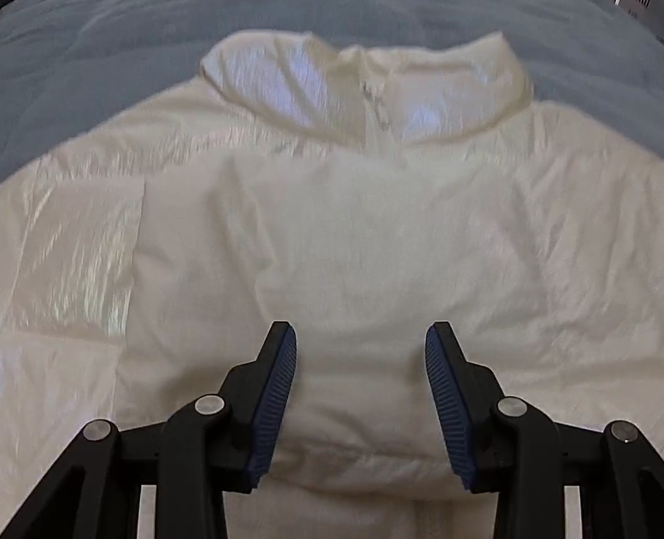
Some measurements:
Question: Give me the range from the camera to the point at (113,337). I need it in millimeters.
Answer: 158 millimeters

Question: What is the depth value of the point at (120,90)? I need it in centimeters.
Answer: 29.1 centimeters

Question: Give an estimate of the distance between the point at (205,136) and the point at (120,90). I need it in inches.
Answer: 6.7 inches

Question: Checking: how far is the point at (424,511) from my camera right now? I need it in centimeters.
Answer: 12.3 centimeters

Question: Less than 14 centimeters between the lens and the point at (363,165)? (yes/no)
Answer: no

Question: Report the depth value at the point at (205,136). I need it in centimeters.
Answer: 20.8 centimeters

